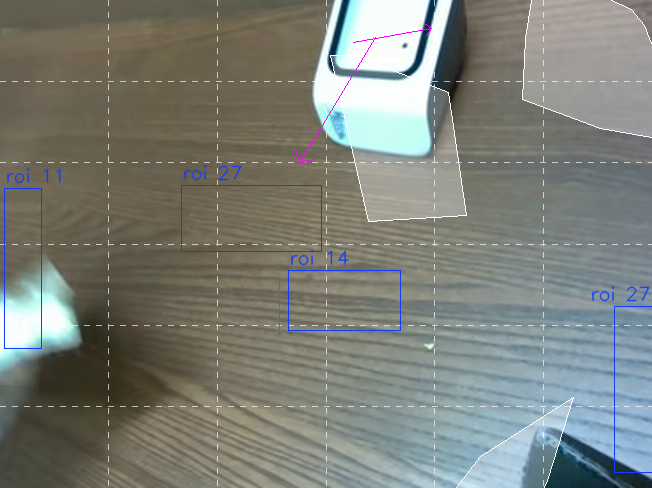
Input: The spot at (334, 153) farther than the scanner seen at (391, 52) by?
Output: 2.6 inches
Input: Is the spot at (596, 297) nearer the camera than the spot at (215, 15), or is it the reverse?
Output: The spot at (596, 297)
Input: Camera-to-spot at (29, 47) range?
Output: 29.2 inches
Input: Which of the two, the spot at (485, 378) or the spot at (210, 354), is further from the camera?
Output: The spot at (210, 354)
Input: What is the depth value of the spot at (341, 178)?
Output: 18.4 inches
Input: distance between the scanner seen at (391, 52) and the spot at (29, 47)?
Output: 22.6 inches
